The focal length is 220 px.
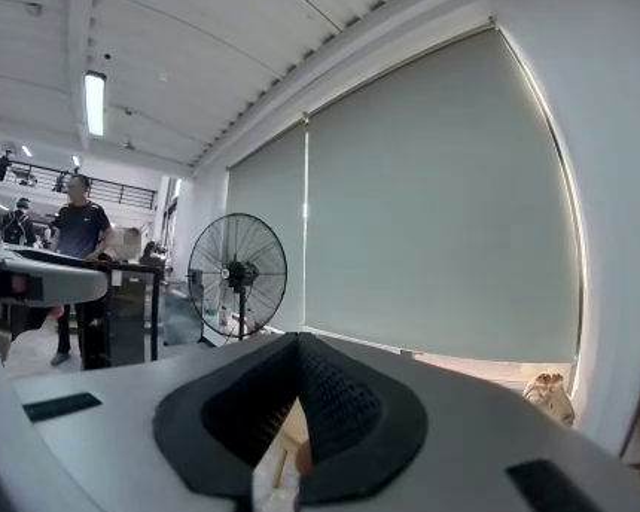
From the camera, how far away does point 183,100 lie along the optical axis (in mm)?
1898

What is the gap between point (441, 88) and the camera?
111.1 centimetres

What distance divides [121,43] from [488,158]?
295.2cm

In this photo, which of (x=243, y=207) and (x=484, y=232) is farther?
(x=243, y=207)

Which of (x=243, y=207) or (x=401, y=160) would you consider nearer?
(x=401, y=160)

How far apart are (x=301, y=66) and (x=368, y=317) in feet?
7.123

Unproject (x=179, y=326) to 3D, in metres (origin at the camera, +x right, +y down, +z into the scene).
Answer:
(-1.839, 1.000, 2.647)

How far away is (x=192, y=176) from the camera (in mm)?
3695

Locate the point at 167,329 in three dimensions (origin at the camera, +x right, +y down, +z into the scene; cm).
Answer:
(-194.7, 102.5, 252.8)

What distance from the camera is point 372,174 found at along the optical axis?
4.810 feet

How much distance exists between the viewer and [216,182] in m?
3.054

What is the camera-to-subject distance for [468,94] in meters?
1.007

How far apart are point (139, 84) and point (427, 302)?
10.681 ft

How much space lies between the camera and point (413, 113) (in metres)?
1.253

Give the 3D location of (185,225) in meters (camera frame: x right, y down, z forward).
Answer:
(-2.615, -0.536, 3.874)

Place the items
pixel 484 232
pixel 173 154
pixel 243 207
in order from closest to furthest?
pixel 484 232, pixel 243 207, pixel 173 154

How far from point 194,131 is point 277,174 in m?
1.610

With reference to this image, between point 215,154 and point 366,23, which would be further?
point 215,154

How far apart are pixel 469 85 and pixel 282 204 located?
1812 mm

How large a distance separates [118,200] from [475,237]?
8.855 m

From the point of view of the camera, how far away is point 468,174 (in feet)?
3.484

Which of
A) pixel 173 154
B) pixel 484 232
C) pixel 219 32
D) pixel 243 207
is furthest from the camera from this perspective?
pixel 173 154

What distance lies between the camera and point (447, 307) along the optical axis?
1.136m
